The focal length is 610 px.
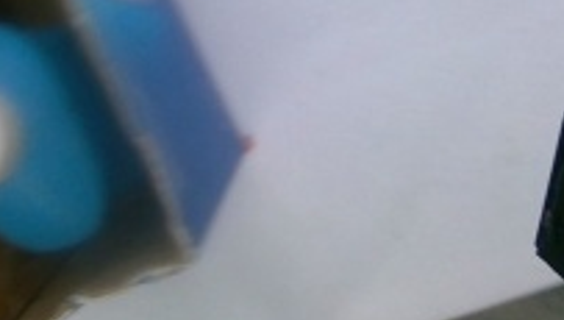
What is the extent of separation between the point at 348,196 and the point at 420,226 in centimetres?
4.4

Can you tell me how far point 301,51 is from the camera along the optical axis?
345 millimetres

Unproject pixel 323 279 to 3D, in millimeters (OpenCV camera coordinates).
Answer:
(23, 71, 379)

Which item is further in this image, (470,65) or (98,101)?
(470,65)

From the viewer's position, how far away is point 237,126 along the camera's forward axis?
0.357 metres

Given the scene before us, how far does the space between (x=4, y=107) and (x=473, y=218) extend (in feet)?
0.906

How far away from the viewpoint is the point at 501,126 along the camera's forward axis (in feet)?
1.158

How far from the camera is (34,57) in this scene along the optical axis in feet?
0.629

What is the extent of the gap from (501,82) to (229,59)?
0.149 metres

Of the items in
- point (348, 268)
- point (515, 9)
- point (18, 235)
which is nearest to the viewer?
point (18, 235)

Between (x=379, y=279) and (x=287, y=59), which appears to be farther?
(x=379, y=279)

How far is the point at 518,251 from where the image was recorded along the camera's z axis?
0.371 m

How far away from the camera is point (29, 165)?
0.186m

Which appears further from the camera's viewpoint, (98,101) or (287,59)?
(287,59)

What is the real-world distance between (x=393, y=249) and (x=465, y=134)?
7.8 cm

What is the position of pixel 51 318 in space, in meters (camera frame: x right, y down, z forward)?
(-0.084, 0.058, 0.214)

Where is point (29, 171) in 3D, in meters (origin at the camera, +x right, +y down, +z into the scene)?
(-0.082, 0.004, 0.187)

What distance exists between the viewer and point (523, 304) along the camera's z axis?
20.07 inches

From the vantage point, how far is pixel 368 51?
13.55 inches

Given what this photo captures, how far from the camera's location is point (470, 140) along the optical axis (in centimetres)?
35.5

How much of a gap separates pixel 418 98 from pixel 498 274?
11.2cm

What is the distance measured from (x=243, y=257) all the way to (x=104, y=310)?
0.100m

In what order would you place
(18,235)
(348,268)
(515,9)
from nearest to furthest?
1. (18,235)
2. (515,9)
3. (348,268)
